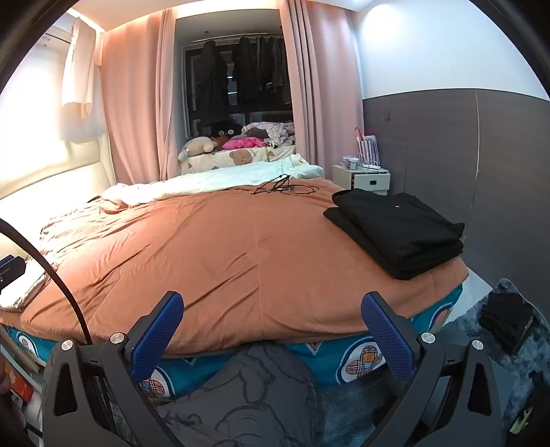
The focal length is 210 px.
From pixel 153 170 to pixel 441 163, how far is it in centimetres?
241.7

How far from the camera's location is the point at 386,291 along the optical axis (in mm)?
418

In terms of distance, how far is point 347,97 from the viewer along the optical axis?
173.2 centimetres

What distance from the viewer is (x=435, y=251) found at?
16.55 inches

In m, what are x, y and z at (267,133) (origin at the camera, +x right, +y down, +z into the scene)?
(-0.025, -0.972, 1.981)

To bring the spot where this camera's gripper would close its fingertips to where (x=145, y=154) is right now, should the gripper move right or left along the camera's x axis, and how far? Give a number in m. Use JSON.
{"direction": "left", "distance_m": 1.147}

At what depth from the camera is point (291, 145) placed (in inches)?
78.97

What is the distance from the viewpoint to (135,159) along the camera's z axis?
1.620m

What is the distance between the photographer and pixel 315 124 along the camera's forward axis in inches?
69.86

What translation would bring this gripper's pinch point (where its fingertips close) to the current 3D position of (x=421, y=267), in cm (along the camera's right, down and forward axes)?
(36.4, 5.1, 28.2)

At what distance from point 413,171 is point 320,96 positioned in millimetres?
1081

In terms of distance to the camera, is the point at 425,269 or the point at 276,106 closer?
the point at 425,269

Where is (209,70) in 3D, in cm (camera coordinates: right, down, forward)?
(-61.2, -162.9, 164.3)

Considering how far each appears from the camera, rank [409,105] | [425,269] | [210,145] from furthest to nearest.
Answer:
[210,145] > [409,105] > [425,269]

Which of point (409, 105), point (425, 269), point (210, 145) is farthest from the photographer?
point (210, 145)

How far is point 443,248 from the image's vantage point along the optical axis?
0.423m

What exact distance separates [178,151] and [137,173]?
17.89 inches

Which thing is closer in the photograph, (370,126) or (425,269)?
(425,269)

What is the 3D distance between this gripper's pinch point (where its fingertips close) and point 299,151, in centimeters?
196.3

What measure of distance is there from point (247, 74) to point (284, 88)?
42.8cm

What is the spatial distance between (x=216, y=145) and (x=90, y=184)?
1233 millimetres

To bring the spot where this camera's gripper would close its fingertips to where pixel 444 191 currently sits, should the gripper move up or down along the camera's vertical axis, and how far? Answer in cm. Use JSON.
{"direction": "up", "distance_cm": 33.3}

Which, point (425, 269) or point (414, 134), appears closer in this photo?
point (425, 269)

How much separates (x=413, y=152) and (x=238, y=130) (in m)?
1.859

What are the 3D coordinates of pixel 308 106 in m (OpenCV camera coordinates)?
(0.351, -1.135, 1.689)

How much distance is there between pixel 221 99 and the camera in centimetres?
188.4

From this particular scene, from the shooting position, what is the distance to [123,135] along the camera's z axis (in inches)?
58.97
